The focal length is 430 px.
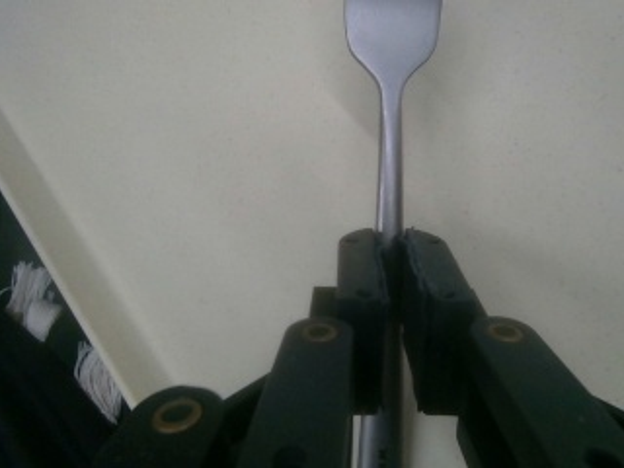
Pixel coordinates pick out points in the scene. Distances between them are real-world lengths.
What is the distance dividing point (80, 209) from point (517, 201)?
0.159 meters

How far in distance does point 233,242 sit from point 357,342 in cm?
8.3

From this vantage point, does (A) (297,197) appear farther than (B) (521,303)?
Yes

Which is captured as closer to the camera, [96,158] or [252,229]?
[252,229]

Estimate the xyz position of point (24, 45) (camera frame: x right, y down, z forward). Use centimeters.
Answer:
(-12.0, -7.9, 18.8)

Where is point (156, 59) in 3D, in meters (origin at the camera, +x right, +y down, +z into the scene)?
(-0.057, -0.065, 0.163)

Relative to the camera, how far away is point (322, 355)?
6.5cm

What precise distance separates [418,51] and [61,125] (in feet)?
0.498

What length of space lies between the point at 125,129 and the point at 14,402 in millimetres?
163

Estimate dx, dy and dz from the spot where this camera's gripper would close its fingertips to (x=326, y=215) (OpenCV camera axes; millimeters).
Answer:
(-14, -12, 25)

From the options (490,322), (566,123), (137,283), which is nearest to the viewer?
(490,322)

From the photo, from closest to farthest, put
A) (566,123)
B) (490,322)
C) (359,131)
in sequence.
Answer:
(490,322) < (566,123) < (359,131)

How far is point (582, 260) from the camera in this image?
0.109 metres

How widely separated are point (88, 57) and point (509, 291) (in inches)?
6.99

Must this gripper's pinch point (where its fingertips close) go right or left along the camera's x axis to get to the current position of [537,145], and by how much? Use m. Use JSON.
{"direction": "right", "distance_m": 0.044}

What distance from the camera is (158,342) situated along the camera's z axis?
0.518 feet

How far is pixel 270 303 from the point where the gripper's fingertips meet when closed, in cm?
4.8

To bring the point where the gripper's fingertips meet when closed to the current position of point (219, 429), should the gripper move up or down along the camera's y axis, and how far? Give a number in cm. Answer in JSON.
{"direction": "down", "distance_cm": 1.9}

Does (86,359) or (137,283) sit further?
(86,359)

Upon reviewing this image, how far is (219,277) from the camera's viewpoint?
0.150 metres

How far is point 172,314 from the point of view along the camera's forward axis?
15.6 centimetres

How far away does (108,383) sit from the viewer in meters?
0.245

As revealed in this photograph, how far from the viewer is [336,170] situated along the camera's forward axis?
0.445ft

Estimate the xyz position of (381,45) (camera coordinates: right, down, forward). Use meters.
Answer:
(0.015, -0.041, 0.092)

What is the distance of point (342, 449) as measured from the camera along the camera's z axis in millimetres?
48

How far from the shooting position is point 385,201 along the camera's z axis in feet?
0.305

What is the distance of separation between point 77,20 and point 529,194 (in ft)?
0.600
